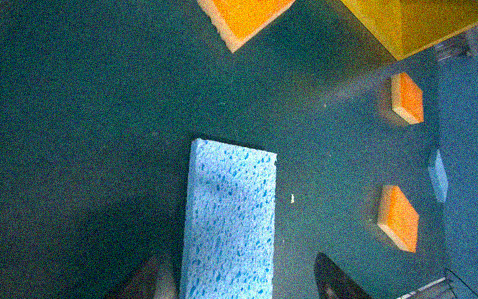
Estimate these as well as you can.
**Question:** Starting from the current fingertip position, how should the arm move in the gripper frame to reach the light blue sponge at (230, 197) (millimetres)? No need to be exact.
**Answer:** 2 left; 10 up; 42 forward

